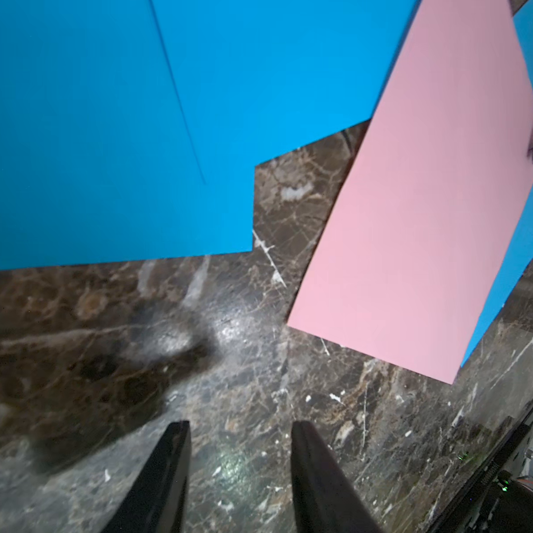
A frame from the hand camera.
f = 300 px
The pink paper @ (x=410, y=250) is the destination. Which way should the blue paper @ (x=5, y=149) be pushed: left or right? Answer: right
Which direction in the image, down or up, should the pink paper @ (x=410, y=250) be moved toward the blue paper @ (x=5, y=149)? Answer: up
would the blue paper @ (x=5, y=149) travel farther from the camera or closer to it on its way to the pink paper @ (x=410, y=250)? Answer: farther
